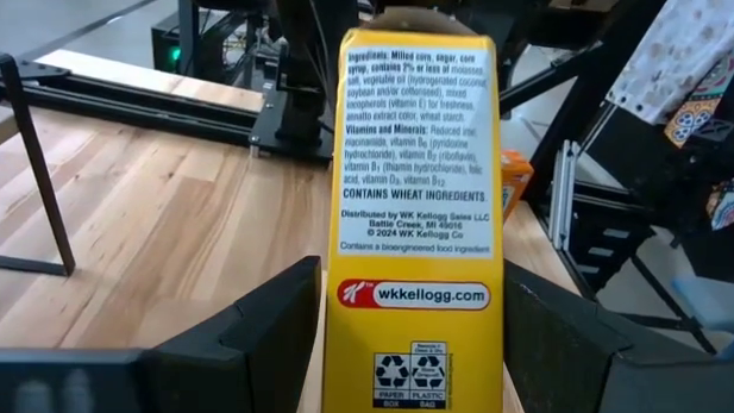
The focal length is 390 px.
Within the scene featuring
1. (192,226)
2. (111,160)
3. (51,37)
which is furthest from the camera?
(51,37)

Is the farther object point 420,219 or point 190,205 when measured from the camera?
point 190,205

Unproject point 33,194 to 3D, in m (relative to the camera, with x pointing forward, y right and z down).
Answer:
(0.377, -0.325, -0.012)

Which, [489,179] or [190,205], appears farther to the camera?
[190,205]

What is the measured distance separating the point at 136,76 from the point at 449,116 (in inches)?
26.34

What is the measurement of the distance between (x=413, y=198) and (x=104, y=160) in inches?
18.52

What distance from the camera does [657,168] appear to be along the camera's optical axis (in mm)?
626

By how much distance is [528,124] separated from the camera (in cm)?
327.0

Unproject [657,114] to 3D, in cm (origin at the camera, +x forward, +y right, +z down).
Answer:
(253.7, 195.0, -61.5)

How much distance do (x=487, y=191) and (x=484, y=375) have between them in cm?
4.3

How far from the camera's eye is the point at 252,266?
37.3 cm

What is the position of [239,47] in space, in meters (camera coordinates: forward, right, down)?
(2.368, -0.781, -0.978)

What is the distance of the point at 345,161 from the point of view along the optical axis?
0.308 ft

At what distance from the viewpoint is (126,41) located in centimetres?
284.2

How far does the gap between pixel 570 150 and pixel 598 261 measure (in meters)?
0.248

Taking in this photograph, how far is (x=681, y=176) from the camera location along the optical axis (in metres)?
0.583

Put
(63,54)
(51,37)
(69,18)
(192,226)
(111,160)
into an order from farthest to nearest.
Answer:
(69,18) → (51,37) → (63,54) → (111,160) → (192,226)

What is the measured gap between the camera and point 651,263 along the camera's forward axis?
2.160m

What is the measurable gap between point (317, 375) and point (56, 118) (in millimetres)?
461

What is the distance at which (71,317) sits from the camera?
0.292m

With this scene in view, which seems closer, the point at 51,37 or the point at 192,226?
the point at 192,226

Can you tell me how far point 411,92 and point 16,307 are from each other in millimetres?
350

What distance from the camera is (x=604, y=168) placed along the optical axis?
9.708ft
